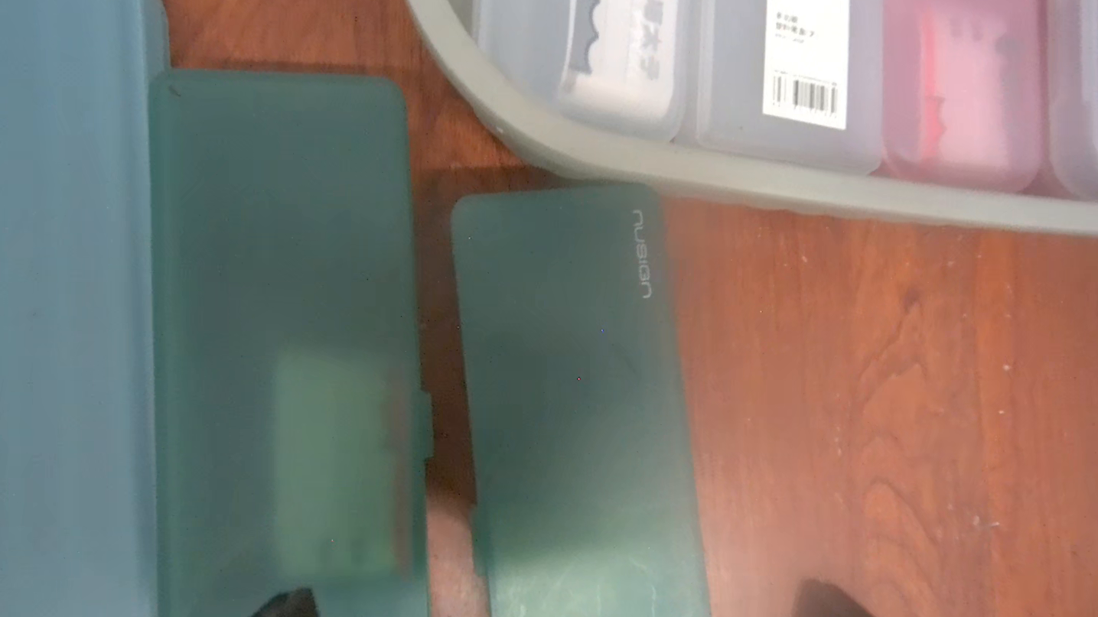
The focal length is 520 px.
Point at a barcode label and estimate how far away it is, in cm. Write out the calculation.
Location: (803, 95)
Endpoints: (771, 89), (837, 101)
Size in pixels = √((837 − 771)² + (101 − 89)²) = 67 px
Actual size ≈ 2.4 cm
Depth = focal length × actual size / size in pixels = 520 × 2.4 / 67 = 18.6 cm
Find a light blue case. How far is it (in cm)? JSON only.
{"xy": [2, 40], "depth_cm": 14.2}
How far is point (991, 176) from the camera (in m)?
0.197
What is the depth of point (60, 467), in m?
0.139
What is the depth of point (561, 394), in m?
0.156
